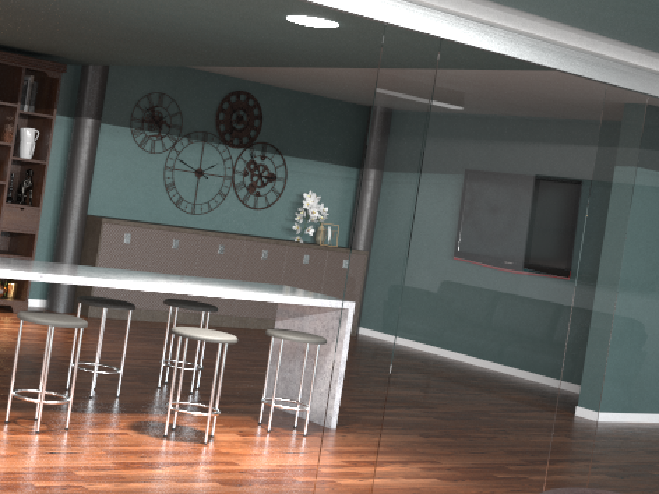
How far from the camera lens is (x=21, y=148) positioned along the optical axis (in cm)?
953

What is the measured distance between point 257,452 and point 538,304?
61.3 inches

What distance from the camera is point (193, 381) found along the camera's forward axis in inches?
282

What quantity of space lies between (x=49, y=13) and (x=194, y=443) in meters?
2.60

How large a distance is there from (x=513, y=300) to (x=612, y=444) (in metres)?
0.98

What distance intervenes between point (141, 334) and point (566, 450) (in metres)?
4.78

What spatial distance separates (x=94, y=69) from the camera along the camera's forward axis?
997cm

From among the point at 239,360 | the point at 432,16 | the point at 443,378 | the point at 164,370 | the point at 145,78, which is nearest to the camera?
the point at 432,16

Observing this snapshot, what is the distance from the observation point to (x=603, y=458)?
5.57m

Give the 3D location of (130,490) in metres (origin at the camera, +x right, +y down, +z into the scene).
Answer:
(-0.77, 0.94, 4.76)

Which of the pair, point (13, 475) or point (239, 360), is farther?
point (239, 360)

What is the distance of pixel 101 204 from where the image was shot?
10.4 meters

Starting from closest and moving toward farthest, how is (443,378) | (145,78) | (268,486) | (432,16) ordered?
(432,16), (443,378), (268,486), (145,78)

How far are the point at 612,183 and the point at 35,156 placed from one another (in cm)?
555

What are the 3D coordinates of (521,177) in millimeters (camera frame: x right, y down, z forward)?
(757, -276, 5006)

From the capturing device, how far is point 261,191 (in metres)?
11.5

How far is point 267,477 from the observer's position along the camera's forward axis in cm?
537

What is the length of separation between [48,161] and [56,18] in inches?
104

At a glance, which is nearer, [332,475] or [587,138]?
[332,475]

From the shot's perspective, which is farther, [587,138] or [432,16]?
[587,138]

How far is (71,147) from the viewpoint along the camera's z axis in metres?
10.0

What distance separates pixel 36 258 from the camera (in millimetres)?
10104

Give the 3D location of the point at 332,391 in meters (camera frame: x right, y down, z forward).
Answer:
(0.01, 0.52, 4.51)
